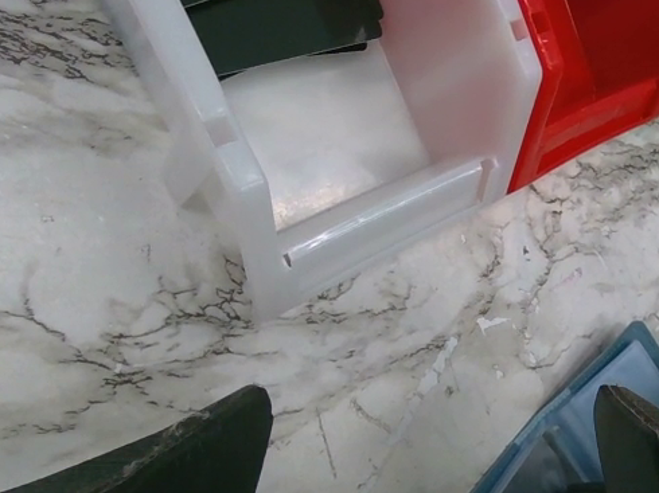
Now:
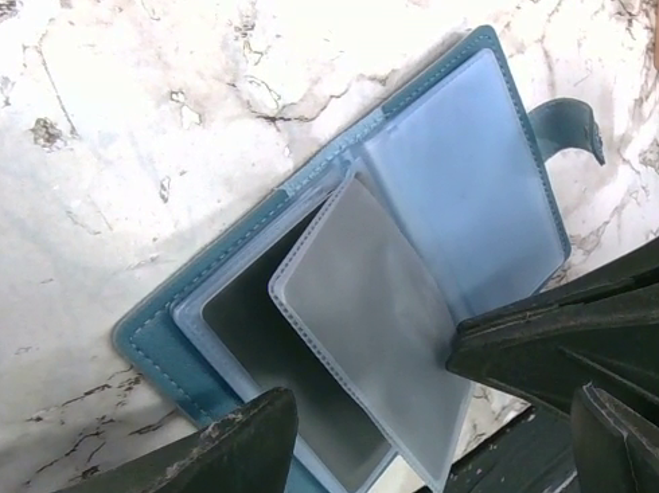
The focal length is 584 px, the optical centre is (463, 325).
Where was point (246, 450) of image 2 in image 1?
on the gripper
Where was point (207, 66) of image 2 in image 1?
[507, 349]
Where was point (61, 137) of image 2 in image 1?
[453, 392]
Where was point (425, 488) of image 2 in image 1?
out of view
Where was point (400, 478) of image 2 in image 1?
out of view
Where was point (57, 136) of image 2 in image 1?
[452, 392]
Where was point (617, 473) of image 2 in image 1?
on the gripper
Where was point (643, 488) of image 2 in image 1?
on the gripper
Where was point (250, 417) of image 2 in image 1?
on the gripper
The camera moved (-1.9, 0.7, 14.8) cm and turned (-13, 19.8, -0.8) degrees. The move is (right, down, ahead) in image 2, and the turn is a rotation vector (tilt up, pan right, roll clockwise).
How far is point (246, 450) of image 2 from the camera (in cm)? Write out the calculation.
Match in image 1: it moves with the camera, so can't triangulate
Depth by eye ≈ 11.1 cm
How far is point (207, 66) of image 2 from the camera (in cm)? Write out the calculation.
Match in image 1: (507, 349)
Lens distortion: small
With the camera's turn undone = (507, 349) rotated by (13, -19.8, 0.8) degrees = (300, 211)
Parallax in y = 211 − 66 = 145 px
Pixels from centre = 211 − 325 = -114 px
Depth = (focal length × move down − pixels from centre × move ahead) ÷ parallax = (584 × 0.7 − (-114) × 14.8) ÷ 145 = (408.8 − (-1687.2)) ÷ 145 = 2096 ÷ 145 = 14.5 cm
